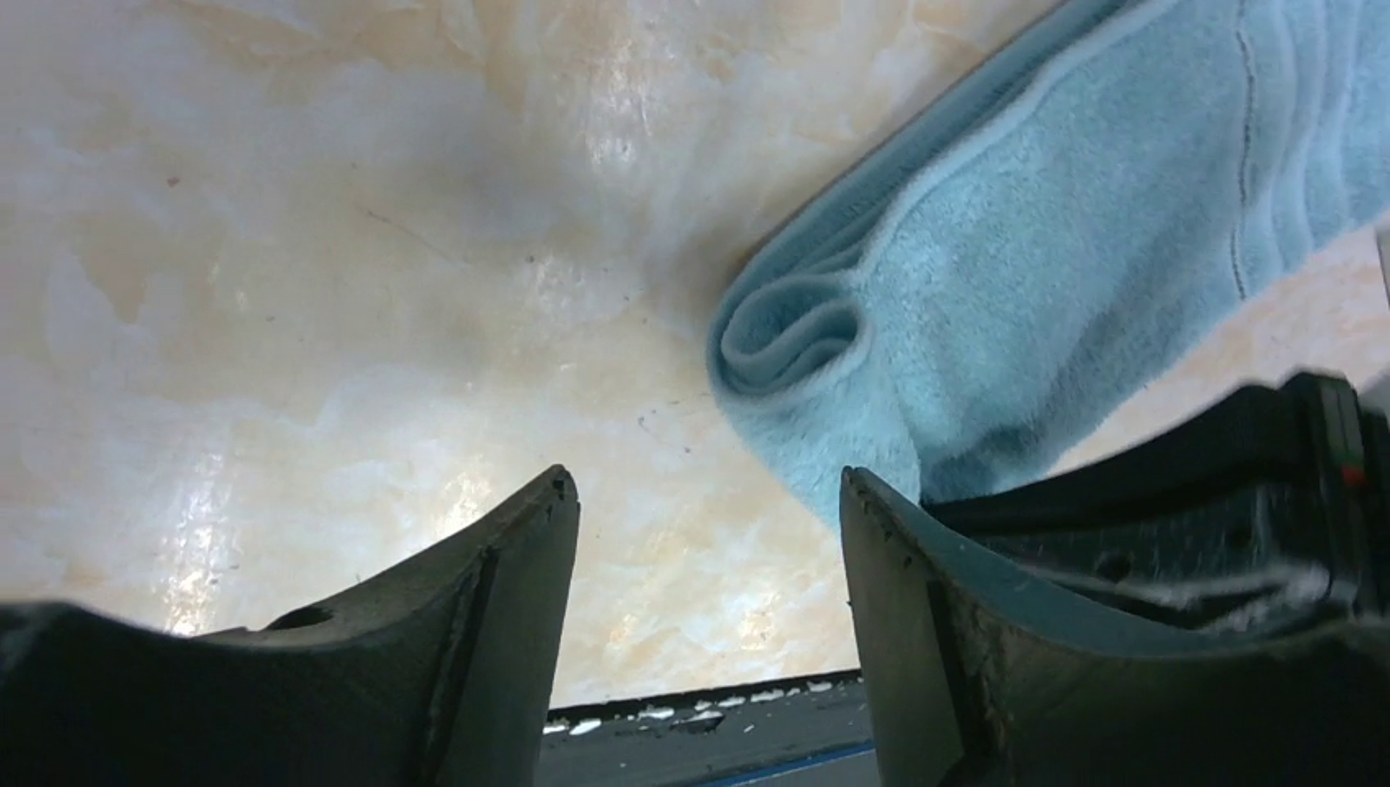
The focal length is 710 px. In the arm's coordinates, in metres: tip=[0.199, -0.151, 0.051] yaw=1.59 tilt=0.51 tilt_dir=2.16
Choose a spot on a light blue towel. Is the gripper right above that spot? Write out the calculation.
Light blue towel: at (1131, 172)
Going straight down, the gripper lands at: (630, 377)
Gap right in the image ≈ 0.145 m
Gap up in the image ≈ 0.040 m
Image right, in the arm's axes = (cos(yaw), sin(yaw)) = (cos(1.59), sin(1.59)) = (-0.019, 1.000)
Image up, in the arm's axes = (-sin(yaw), cos(yaw)) = (-1.000, -0.019)
Move = gap right · image right + gap up · image up = 0.145 · (-0.019, 1.000) + 0.040 · (-1.000, -0.019) = (-0.043, 0.144) m
Goal = tip + move = (0.199, -0.151) + (-0.043, 0.144) = (0.156, -0.007) m
Length of the move = √((-0.043)² + 0.144²) = 0.150 m
Lined up (within 0.02 m)? 0.150 ≥ 0.02, so no
